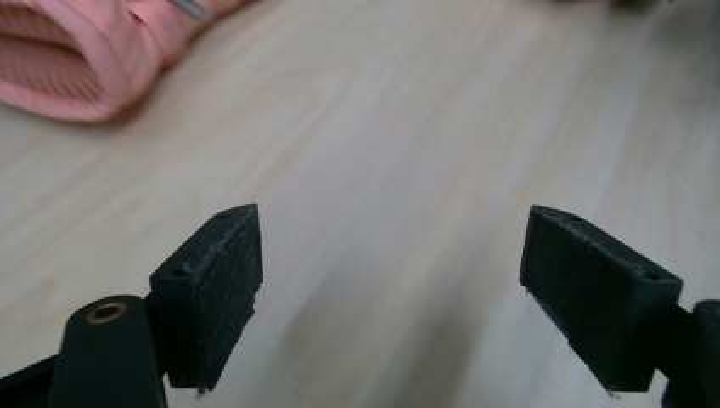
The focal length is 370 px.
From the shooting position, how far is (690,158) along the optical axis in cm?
15.4

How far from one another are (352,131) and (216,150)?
0.059 m

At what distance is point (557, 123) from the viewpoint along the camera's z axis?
165mm

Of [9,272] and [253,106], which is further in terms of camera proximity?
[253,106]

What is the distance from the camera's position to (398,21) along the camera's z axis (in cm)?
20.3

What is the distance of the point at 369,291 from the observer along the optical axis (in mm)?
127

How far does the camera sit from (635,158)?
0.154m

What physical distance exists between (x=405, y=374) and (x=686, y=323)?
7.4 centimetres

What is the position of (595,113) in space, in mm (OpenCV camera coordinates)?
(108, -42, 168)

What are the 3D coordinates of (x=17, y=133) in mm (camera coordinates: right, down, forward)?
(-153, -32, 163)

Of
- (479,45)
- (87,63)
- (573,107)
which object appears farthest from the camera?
(479,45)

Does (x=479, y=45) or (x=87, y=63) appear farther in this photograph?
(x=479, y=45)

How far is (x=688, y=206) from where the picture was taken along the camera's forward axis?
0.143 meters

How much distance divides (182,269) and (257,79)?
13.7 cm

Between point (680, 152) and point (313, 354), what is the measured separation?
0.562 feet

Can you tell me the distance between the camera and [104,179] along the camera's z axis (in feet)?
0.494

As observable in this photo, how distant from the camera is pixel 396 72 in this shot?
0.182 meters

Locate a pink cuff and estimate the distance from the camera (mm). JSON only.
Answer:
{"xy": [77, 58], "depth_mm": 142}
